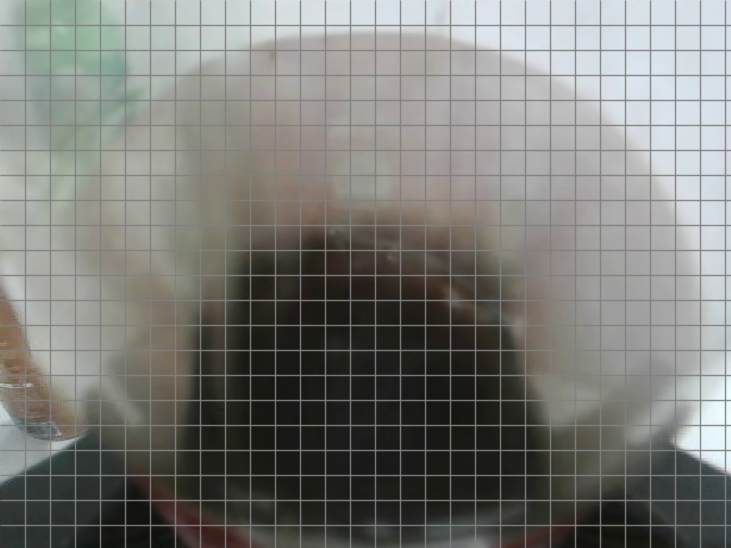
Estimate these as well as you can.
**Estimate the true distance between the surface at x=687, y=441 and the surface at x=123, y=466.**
About 12.2 inches.

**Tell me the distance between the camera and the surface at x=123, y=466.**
About 2.9 inches.

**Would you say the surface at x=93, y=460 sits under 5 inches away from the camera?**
Yep.

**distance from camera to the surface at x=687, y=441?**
About 11.8 inches.

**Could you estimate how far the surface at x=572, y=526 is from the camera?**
About 3.0 inches.

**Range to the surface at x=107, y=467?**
About 2.8 inches.

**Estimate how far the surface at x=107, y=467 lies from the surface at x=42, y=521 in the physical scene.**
About 0.5 inches.

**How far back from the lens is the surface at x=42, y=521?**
About 2.3 inches.

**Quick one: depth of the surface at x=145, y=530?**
About 2.8 inches.

